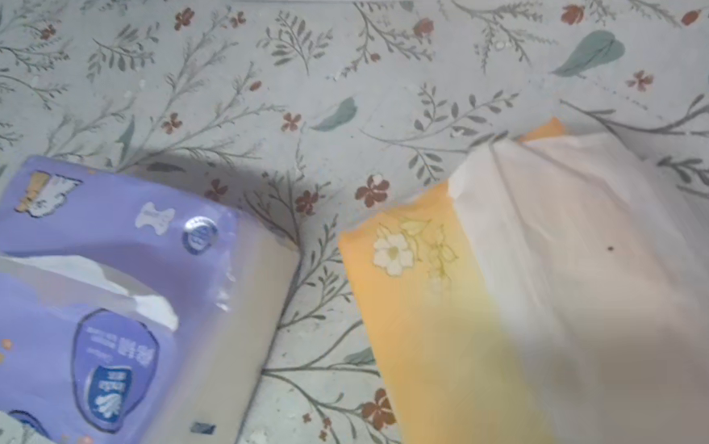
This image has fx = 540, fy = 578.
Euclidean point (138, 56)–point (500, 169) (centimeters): 29.4
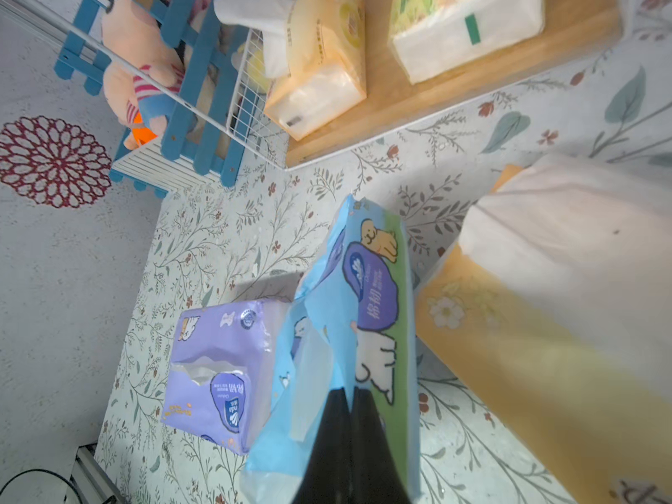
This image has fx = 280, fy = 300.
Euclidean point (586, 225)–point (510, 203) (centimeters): 2.8
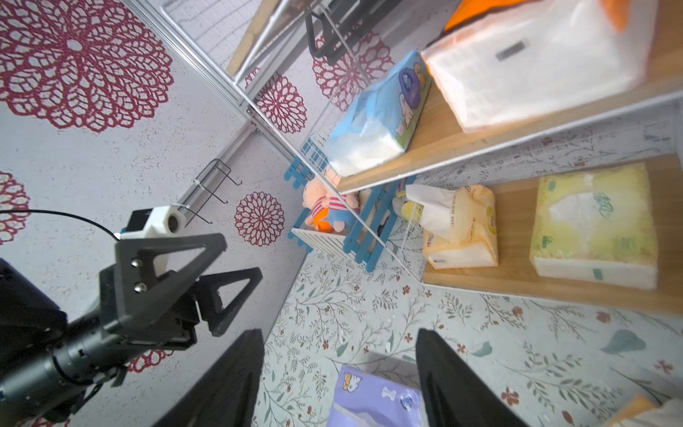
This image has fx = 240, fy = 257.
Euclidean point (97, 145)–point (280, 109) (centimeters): 45.4
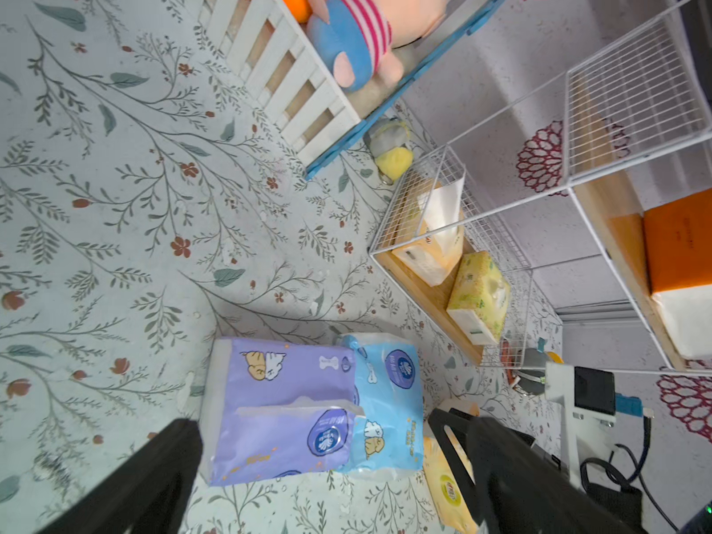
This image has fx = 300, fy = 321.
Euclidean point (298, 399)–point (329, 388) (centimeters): 3.3
